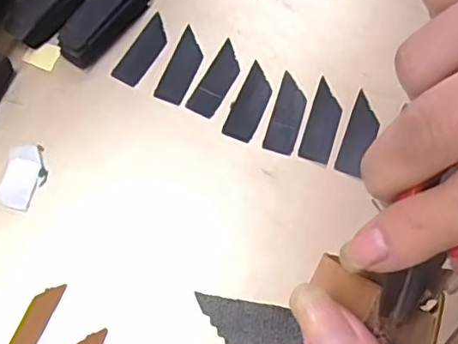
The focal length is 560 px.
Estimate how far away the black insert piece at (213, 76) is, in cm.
44.1
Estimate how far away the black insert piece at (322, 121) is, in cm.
42.8
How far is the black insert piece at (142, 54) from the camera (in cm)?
45.1
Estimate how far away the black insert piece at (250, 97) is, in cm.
43.3
